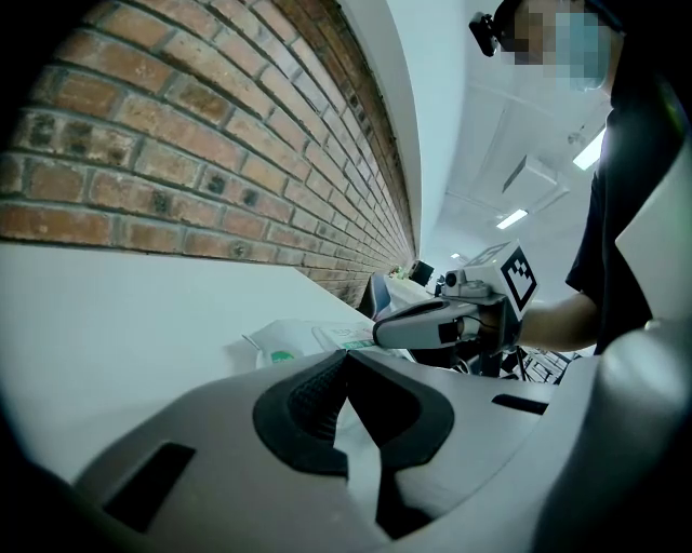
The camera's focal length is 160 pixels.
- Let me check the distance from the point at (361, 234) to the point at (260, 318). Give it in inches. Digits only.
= 28.5
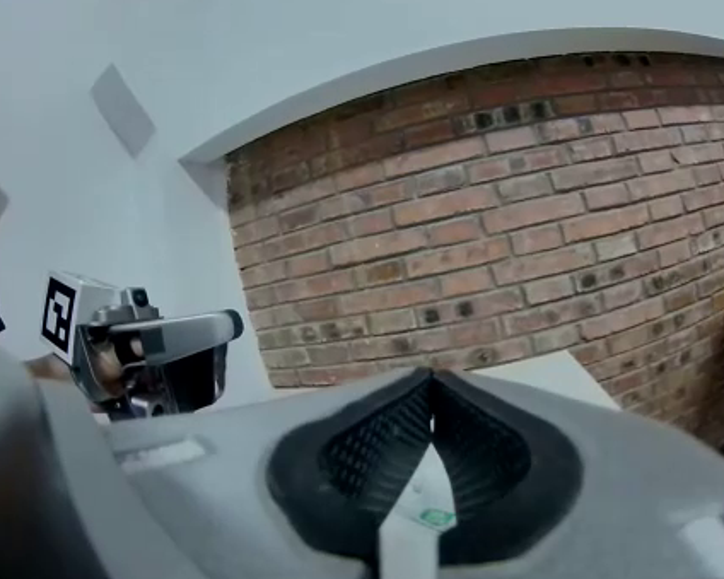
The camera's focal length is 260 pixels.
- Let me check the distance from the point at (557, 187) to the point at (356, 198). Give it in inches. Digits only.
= 18.6
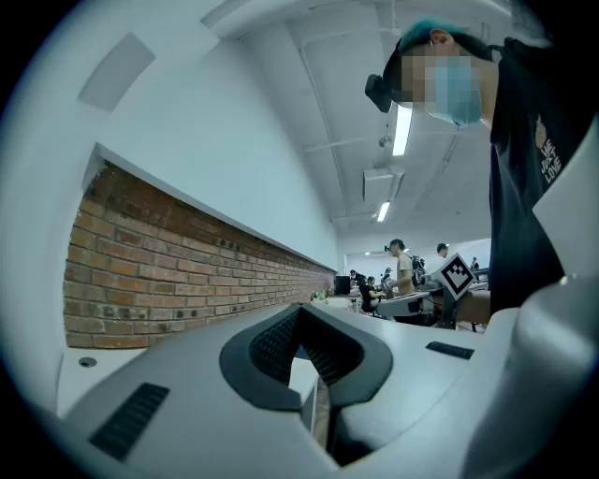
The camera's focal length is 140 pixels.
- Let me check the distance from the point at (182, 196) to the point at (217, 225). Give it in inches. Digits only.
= 12.3
